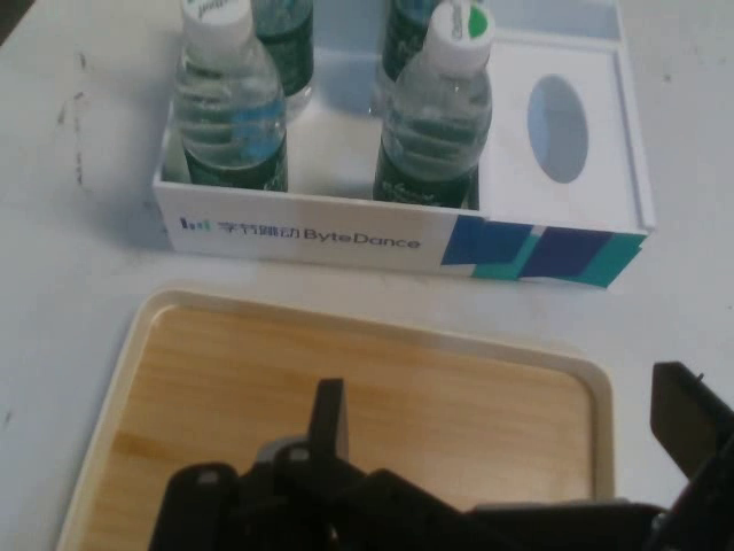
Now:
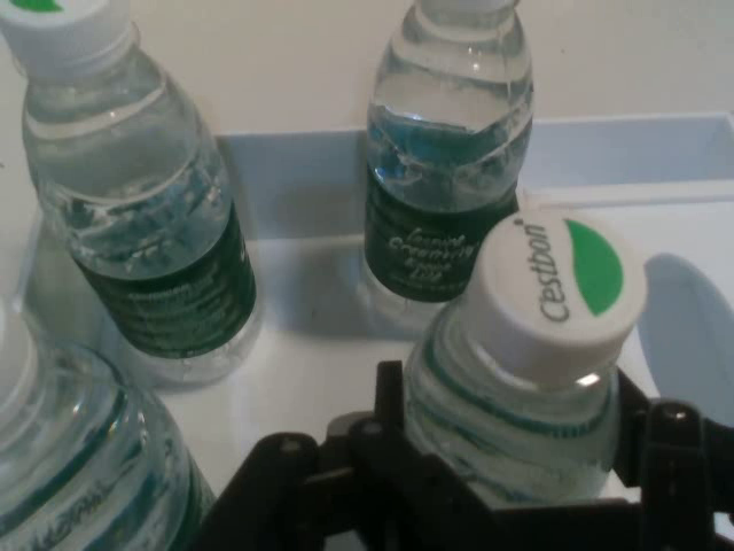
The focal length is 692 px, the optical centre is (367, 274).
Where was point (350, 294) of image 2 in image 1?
[368, 90]
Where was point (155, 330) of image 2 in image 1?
hidden
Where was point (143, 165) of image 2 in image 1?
out of view
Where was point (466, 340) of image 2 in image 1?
[423, 51]
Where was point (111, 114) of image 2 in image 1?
out of view
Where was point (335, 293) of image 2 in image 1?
[359, 88]
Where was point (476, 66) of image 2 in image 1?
out of view
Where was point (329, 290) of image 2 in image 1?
[356, 86]
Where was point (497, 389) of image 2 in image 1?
[432, 74]
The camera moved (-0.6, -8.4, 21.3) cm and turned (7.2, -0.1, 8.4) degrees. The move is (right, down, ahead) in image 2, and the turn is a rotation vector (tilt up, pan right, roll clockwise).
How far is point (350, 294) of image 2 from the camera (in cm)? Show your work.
In image 1: (368, 90)
Lens distortion: small
Without the rotation = (368, 90) rotated by (-7.2, 0.1, -8.4) degrees = (349, 182)
Shift in y = 182 - 294 = -112 px
Pixels from centre = 182 - 274 = -92 px
Depth = (focal length * move down - pixels from centre * move ahead) / shift = (692 * (-8.4) - (-92) * 21.3) / (-112) = (-5812.8 - (-1959.6)) / (-112) = -3853.2 / (-112) = 34.4 cm
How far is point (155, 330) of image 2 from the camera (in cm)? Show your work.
In image 1: hidden, so can't triangulate
Depth by eye ≈ 26.5 cm
